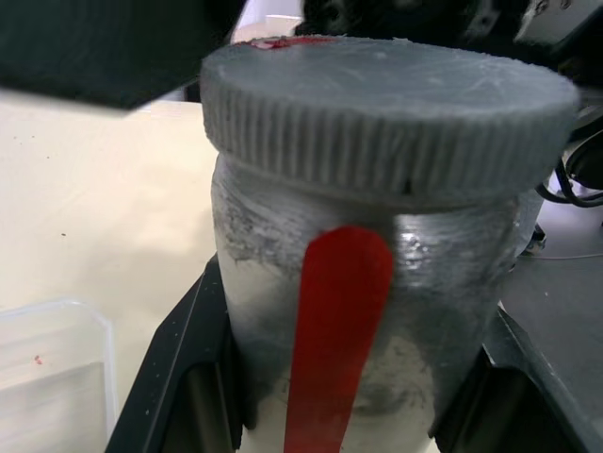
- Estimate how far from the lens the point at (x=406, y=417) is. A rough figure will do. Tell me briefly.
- Along the camera's viewing axis, the point at (x=406, y=417) is 6 centimetres out.
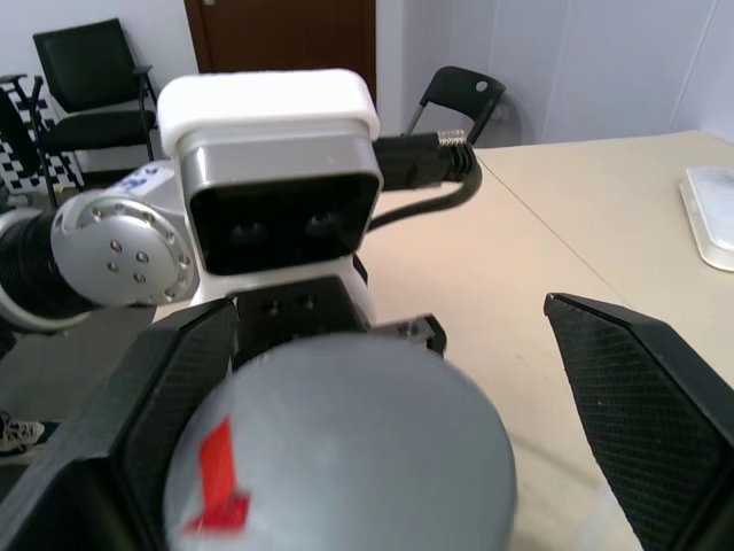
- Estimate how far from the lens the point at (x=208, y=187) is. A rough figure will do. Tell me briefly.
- Along the camera's viewing axis, the point at (x=208, y=187) is 9 centimetres out.
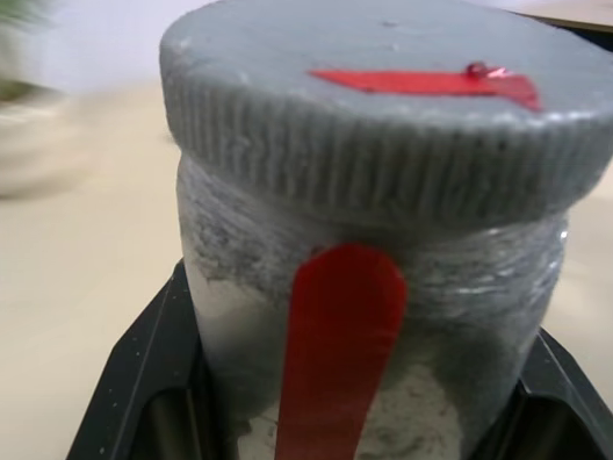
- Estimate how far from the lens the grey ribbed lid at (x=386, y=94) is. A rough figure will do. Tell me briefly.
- Along the camera's viewing axis, the grey ribbed lid at (x=386, y=94) is 5 centimetres out.
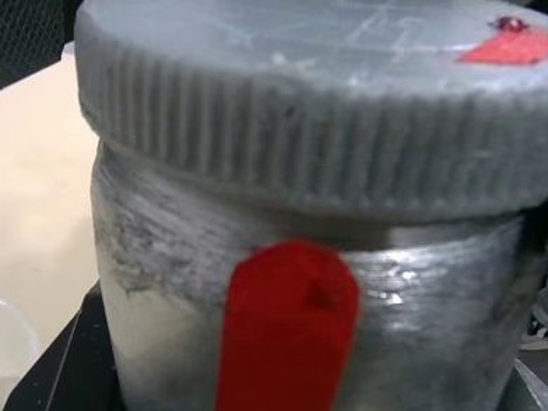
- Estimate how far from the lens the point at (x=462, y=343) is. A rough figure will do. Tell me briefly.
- Along the camera's viewing axis, the point at (x=462, y=343) is 6 centimetres out.
